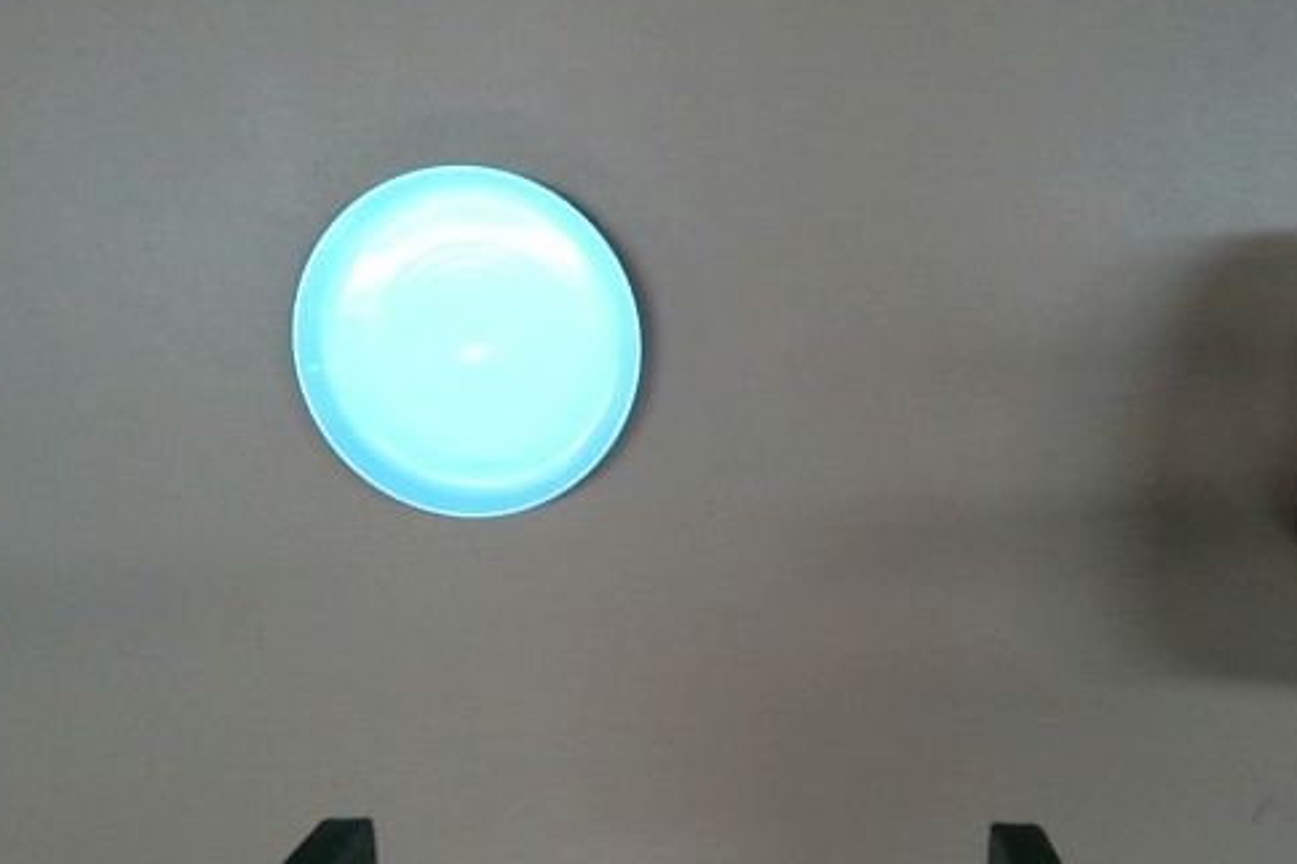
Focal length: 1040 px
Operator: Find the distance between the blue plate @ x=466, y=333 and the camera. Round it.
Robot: Maybe 56 cm.
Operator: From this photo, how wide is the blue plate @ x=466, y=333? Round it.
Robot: I'd estimate 19 cm.
